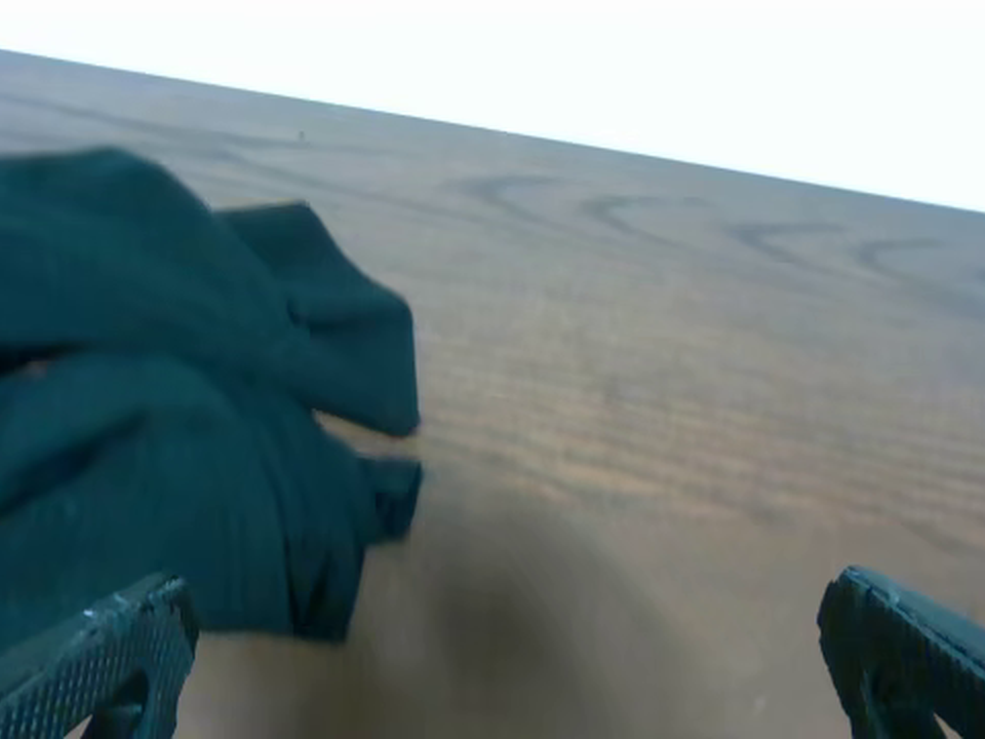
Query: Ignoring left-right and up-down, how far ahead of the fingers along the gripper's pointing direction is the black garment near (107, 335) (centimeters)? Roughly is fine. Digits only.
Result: 17
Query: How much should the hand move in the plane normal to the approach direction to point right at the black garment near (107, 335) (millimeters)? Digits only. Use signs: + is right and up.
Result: (-163, -33)
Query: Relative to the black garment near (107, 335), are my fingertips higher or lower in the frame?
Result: lower
